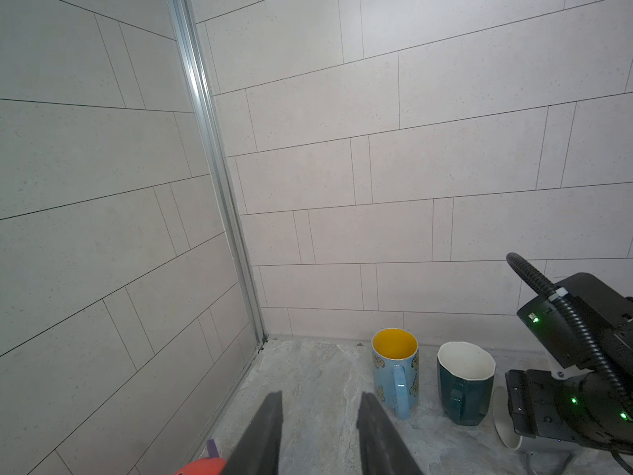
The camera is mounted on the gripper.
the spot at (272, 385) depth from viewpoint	0.576 meters.
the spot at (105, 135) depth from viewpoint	0.420 meters.
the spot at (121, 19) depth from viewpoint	0.457 meters.
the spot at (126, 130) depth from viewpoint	0.453 meters.
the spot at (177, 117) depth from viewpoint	0.551 meters.
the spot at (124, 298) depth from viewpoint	0.426 meters.
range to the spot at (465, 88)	0.475 meters.
